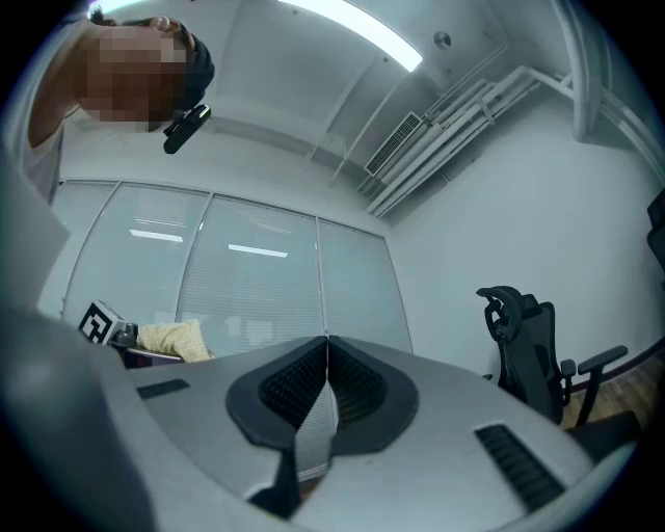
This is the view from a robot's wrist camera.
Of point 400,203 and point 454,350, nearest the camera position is point 454,350.
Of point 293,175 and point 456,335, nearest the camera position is point 456,335.
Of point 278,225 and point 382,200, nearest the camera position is point 278,225.
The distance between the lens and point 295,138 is one hundred ninety-two centimetres.
